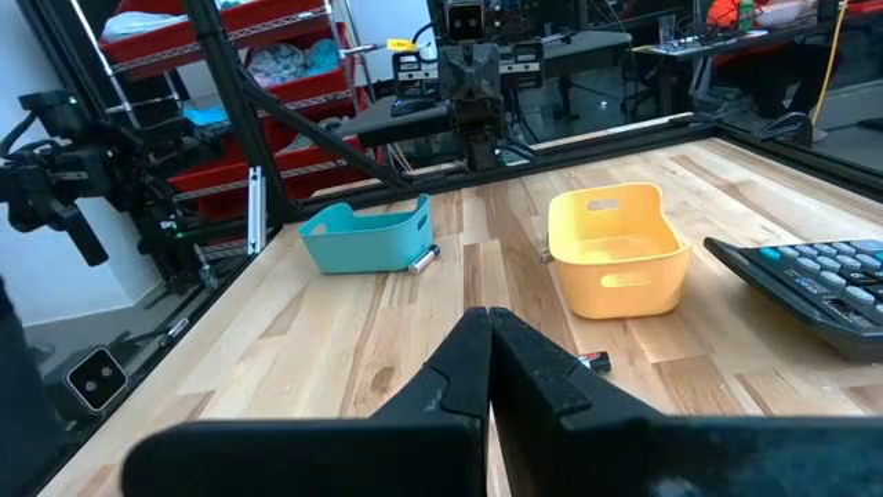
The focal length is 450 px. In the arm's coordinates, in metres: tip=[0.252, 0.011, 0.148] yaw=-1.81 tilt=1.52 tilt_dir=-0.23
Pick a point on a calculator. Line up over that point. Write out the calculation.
Calculator: at (820, 278)
Where the gripper would land: below the image
Offset right in the image ≈ 0.223 m
Offset up in the image ≈ 0.180 m
Image right, in the arm's axes = (cos(yaw), sin(yaw)) = (cos(-1.81), sin(-1.81)) = (-0.237, -0.972)
Image up, in the arm's axes = (-sin(yaw), cos(yaw)) = (0.972, -0.237)
Move = offset right × image right + offset up × image up = 0.223 × (-0.237, -0.972) + 0.180 × (0.972, -0.237) = (0.122, -0.259) m
Goal = tip + move = (0.252, 0.011) + (0.122, -0.259) = (0.374, -0.248) m
Distance to move = √(0.122² + (-0.259)²) = 0.286 m
Lined up before moving (within 0.02 m)? 0.286 ≥ 0.02, so no
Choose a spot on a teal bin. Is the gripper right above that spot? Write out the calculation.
Teal bin: at (356, 243)
Where the gripper would land: below the image
Offset right in the image ≈ -0.141 m
Offset up in the image ≈ 0.377 m
Image right, in the arm's axes = (cos(yaw), sin(yaw)) = (cos(-1.81), sin(-1.81)) = (-0.237, -0.972)
Image up, in the arm's axes = (-sin(yaw), cos(yaw)) = (0.972, -0.237)
Move = offset right × image right + offset up × image up = -0.141 × (-0.237, -0.972) + 0.377 × (0.972, -0.237) = (0.400, 0.048) m
Goal = tip + move = (0.252, 0.011) + (0.400, 0.048) = (0.652, 0.059) m
Distance to move = √(0.400² + 0.048²) = 0.403 m
Lined up (within 0.02 m)? 0.403 ≥ 0.02, so no
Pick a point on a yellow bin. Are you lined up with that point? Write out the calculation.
Yellow bin: at (604, 214)
Where the gripper would land: below the image
Offset right in the image ≈ 0.126 m
Offset up in the image ≈ 0.335 m
Image right, in the arm's axes = (cos(yaw), sin(yaw)) = (cos(-1.81), sin(-1.81)) = (-0.237, -0.972)
Image up, in the arm's axes = (-sin(yaw), cos(yaw)) = (0.972, -0.237)
Move = offset right × image right + offset up × image up = 0.126 × (-0.237, -0.972) + 0.335 × (0.972, -0.237) = (0.296, -0.202) m
Goal = tip + move = (0.252, 0.011) + (0.296, -0.202) = (0.548, -0.191) m
Distance to move = √(0.296² + (-0.202)²) = 0.358 m
Lined up (within 0.02 m)? 0.358 ≥ 0.02, so no
